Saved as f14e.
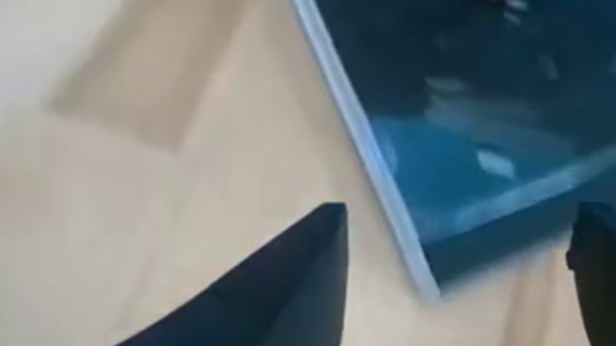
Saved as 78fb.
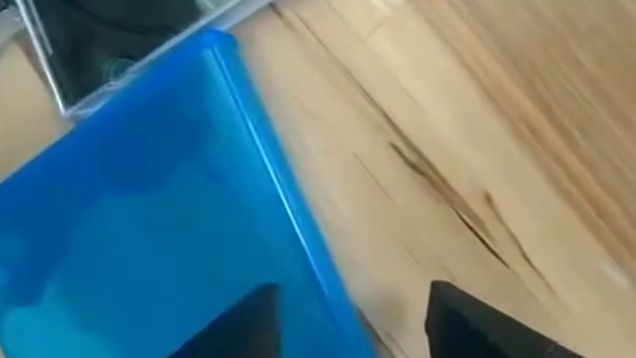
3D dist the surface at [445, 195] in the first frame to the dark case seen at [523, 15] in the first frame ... 6.3 centimeters
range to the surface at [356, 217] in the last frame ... 12.8 centimeters
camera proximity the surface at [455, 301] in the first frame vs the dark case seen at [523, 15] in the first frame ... the surface at [455, 301] in the first frame
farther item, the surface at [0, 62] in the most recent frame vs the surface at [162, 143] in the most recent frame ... the surface at [0, 62] in the most recent frame
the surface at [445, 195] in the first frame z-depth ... 15.7 centimeters
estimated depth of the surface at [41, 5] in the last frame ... 15.7 centimeters
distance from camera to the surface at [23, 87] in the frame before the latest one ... 15.9 centimeters
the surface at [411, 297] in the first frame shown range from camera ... 14.9 centimeters
